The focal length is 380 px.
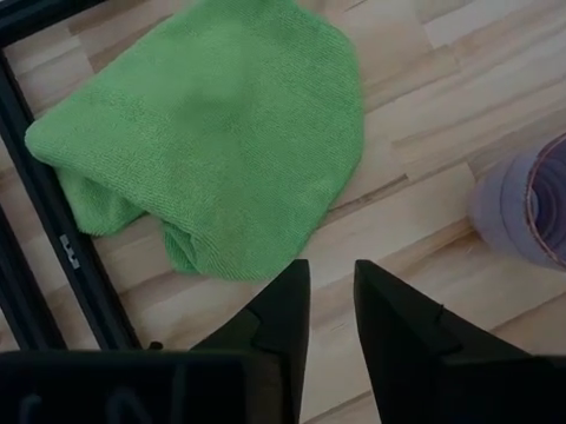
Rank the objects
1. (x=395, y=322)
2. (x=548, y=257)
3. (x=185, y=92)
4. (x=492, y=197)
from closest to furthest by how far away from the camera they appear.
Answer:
(x=395, y=322) < (x=548, y=257) < (x=492, y=197) < (x=185, y=92)

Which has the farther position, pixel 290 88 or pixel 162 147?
pixel 290 88

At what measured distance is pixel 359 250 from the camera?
0.314m

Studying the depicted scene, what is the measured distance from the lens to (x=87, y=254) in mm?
300

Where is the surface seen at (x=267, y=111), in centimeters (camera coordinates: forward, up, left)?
(31.3, 8.2, 1.3)

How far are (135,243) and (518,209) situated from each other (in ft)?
0.916

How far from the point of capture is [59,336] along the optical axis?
0.309 meters

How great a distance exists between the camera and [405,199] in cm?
31.4

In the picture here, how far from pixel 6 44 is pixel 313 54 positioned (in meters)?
0.251

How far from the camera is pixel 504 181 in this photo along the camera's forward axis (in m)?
0.239

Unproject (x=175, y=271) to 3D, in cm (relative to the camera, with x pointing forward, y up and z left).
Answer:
(31.6, -4.9, 8.8)

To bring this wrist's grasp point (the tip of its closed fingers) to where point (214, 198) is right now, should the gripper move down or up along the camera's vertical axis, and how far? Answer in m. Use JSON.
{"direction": "up", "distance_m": 0.030}

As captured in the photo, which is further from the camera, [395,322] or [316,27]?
[316,27]

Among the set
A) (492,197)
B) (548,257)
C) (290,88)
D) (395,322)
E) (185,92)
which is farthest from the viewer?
(290,88)

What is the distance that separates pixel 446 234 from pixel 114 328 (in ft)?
0.898

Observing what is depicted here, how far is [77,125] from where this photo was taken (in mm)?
279

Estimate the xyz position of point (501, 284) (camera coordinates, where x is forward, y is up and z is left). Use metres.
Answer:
(0.309, -0.061, -0.183)

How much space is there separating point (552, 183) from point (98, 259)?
35.8 cm

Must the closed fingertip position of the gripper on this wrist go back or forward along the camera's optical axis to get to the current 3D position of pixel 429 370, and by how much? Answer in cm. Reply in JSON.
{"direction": "back", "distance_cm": 5.0}

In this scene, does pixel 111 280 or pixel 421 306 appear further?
pixel 111 280

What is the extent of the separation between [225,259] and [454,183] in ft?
0.648

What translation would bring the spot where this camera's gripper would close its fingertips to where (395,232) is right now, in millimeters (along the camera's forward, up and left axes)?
(204, 3, -79)

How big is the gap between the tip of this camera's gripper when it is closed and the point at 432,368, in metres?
0.052

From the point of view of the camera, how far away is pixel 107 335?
0.294 meters

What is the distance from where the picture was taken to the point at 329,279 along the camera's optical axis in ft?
1.027

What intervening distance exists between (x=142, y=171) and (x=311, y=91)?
0.146 metres

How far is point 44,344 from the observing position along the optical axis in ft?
0.967
